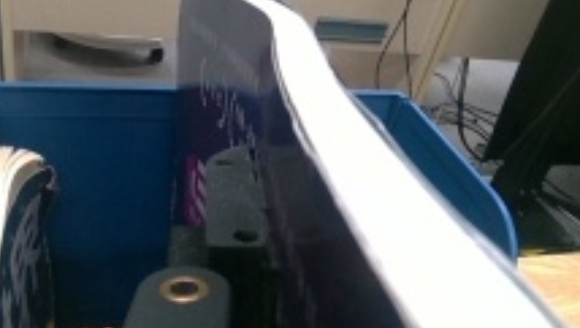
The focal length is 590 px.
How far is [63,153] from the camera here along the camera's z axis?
0.694 ft

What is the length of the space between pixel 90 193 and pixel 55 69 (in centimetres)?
172.5

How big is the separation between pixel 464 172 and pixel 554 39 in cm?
142.7

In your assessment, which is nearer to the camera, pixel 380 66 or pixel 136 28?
pixel 136 28

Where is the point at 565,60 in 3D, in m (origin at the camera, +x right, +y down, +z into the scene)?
(0.661, -0.251, 1.519)

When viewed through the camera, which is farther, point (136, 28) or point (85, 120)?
point (136, 28)

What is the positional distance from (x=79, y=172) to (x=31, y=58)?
1.765 metres

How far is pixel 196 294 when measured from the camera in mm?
73

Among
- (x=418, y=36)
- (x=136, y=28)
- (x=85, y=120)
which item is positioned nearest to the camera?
(x=85, y=120)

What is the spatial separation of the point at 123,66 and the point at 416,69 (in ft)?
3.053

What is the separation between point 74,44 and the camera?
6.350ft

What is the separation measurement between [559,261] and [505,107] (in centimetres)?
103.6

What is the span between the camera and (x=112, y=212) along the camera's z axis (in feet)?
0.772

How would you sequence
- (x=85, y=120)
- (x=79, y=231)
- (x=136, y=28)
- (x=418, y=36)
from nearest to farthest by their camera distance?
1. (x=85, y=120)
2. (x=79, y=231)
3. (x=136, y=28)
4. (x=418, y=36)

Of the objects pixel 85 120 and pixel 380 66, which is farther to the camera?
pixel 380 66

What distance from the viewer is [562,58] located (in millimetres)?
1514

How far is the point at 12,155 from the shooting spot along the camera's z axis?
188mm

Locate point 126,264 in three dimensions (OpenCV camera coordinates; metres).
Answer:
(-0.073, 0.045, 0.255)

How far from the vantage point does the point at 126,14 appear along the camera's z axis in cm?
139.9

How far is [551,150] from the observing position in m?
1.662

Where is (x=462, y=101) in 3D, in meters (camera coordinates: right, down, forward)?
(0.568, -0.210, 2.062)

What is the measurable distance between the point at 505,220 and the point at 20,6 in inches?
53.84

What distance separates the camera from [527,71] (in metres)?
1.550
